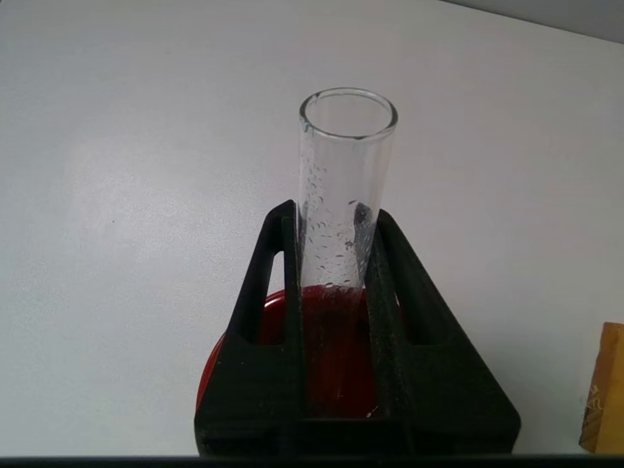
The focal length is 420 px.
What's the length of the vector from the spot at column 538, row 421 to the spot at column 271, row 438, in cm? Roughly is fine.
20 cm.
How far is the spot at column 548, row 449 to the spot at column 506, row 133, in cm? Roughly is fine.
17 cm.
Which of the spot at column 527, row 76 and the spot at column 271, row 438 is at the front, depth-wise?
The spot at column 271, row 438.
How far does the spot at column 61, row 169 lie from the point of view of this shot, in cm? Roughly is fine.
24 cm.
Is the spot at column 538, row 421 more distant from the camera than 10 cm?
Yep.
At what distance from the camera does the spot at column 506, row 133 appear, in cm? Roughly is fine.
24 cm.
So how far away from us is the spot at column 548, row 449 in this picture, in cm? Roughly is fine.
21 cm.
